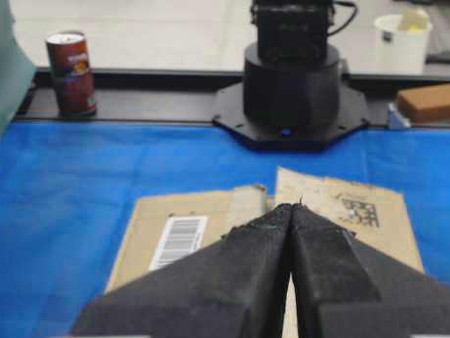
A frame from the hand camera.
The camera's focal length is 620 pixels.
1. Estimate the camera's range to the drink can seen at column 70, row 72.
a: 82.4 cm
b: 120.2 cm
a
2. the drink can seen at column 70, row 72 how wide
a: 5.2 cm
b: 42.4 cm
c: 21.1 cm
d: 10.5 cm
a
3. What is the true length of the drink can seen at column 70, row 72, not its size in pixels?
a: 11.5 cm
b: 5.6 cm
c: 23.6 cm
a
